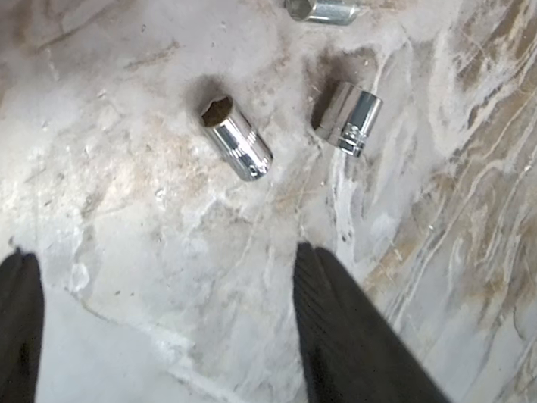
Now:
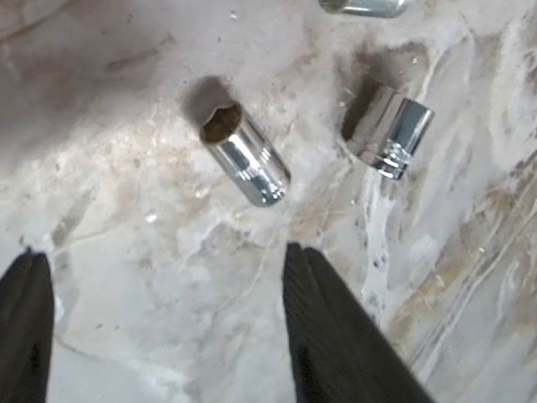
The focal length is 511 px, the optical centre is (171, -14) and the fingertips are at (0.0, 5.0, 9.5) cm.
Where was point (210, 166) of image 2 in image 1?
[207, 151]
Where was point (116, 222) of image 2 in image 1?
[132, 199]
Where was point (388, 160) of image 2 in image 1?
[349, 140]
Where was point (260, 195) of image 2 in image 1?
[248, 170]
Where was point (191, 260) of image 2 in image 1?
[192, 233]
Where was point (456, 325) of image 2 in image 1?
[414, 295]
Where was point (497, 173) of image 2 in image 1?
[439, 158]
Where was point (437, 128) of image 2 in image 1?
[387, 119]
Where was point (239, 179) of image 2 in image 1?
[231, 157]
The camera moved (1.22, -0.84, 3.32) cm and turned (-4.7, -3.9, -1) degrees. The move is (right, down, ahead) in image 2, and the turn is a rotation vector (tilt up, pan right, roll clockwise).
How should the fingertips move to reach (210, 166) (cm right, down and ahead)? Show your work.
In image 1: (207, 151)
Lens distortion: small
With the camera's turn undone = (207, 151) rotated by (4.7, 3.9, 1) degrees = (238, 108)
Parallax in y = 108 - 166 = -58 px
Pixels from centre = 108 - (-14) = 122 px
Depth = (focal length * move down - pixels from centre * move ahead) / parallax = (511 * (-0.84) - 122 * 3.32) / (-58) = (-429.24 - 405.04) / (-58) = -834.28 / (-58) = 14.4 cm
Right of the camera: about 1.1 cm
Down from the camera: about 4.7 cm
From the fingertips = (right, down, depth) - fingertips = (1.1, 4.7, 14.4) - (0.0, 5.0, 9.5) = (1.1, -0.3, 4.9) cm
Would closing now pinch that exact spot? no
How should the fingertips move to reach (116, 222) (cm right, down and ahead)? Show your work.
In image 1: (132, 199)
Lens distortion: small
With the camera's turn undone = (132, 199) rotated by (4.7, 3.9, 1) degrees = (164, 150)
Parallax in y = 150 - 222 = -72 px
Pixels from centre = 150 - (-14) = 164 px
Depth = (focal length * move down - pixels from centre * move ahead) / parallax = (511 * (-0.84) - 164 * 3.32) / (-72) = (-429.24 - 544.48) / (-72) = -973.72 / (-72) = 13.5 cm
Right of the camera: about -1.4 cm
Down from the camera: about 5.8 cm
From the fingertips = (right, down, depth) - fingertips = (-1.4, 5.8, 13.5) - (0.0, 5.0, 9.5) = (-1.4, 0.8, 4.0) cm
Would closing now pinch that exact spot? no
